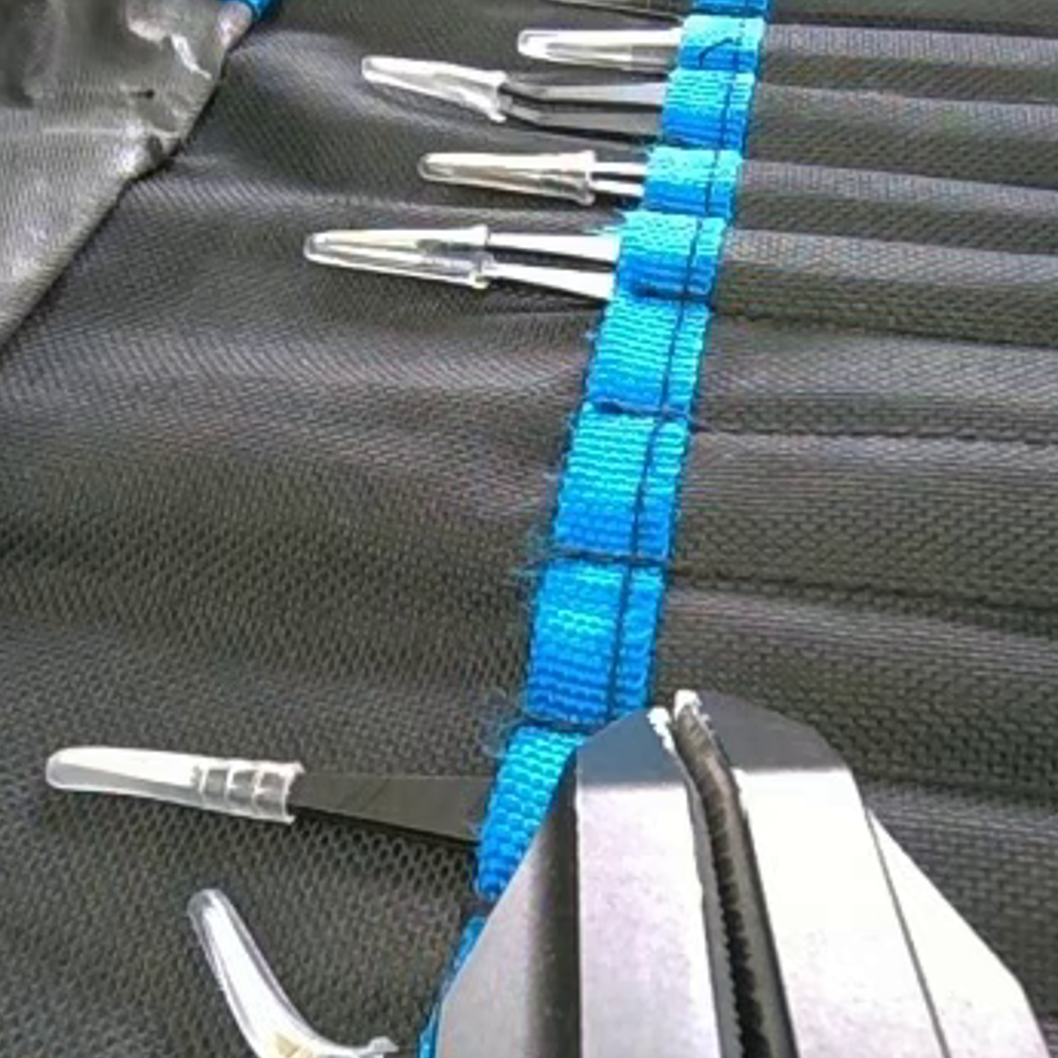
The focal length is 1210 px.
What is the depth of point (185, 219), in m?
0.177
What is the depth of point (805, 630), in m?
0.126
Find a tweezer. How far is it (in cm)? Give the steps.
Position in the image: (608, 108)
Endpoints: (373, 84), (657, 112)
Size in the image = √((657 - 373)² + (112 - 84)²) = 285 px
Real size ≈ 4.7 cm
Distance from the camera = focal length · real size / size in the image = 1210 · 4.7 / 285 = 20.0 cm
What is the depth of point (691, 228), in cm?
16.5
